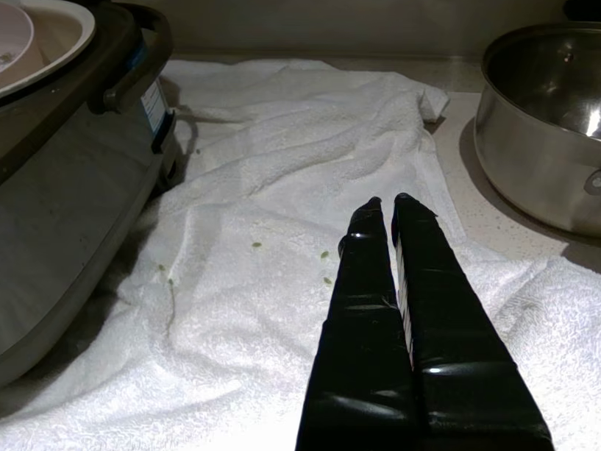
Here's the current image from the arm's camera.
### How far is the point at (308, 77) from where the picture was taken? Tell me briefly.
In this image, the depth of the point at (308, 77) is roughly 61.2 centimetres.

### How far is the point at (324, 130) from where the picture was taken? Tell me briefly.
In this image, the depth of the point at (324, 130) is roughly 53.1 centimetres.

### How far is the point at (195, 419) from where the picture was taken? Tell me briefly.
In this image, the depth of the point at (195, 419) is roughly 31.6 centimetres.

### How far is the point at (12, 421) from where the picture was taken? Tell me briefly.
In this image, the depth of the point at (12, 421) is roughly 33.2 centimetres.

